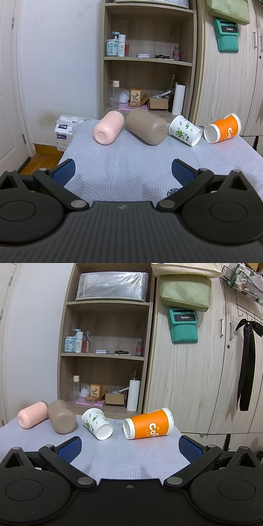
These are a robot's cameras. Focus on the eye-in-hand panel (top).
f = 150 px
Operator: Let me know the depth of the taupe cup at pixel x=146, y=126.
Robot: Approx. 37.8cm.
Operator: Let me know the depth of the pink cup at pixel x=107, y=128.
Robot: Approx. 36.0cm.
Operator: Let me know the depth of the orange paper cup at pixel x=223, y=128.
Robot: Approx. 40.0cm.
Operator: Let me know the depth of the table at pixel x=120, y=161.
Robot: Approx. 32.5cm.
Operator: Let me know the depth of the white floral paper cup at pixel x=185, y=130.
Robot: Approx. 39.2cm.
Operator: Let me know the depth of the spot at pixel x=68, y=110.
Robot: Approx. 118.0cm.
